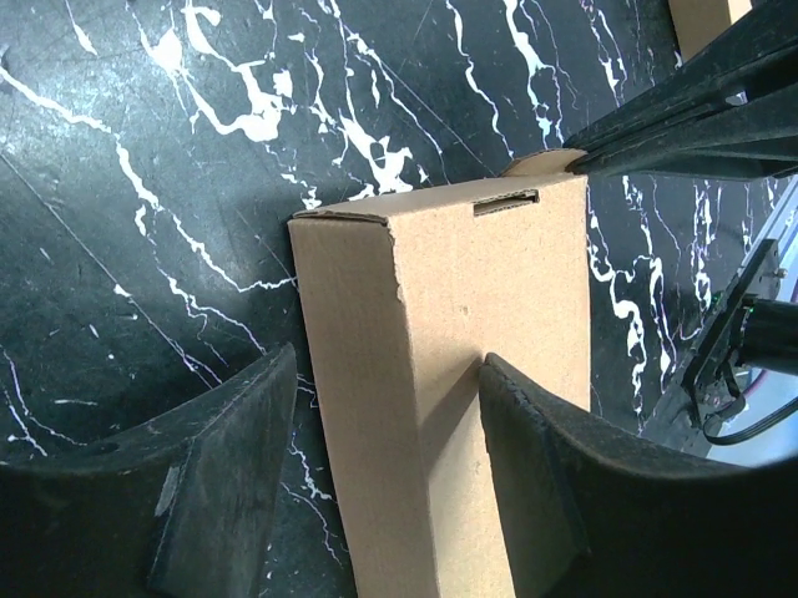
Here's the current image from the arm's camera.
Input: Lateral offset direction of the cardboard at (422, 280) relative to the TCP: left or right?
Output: right
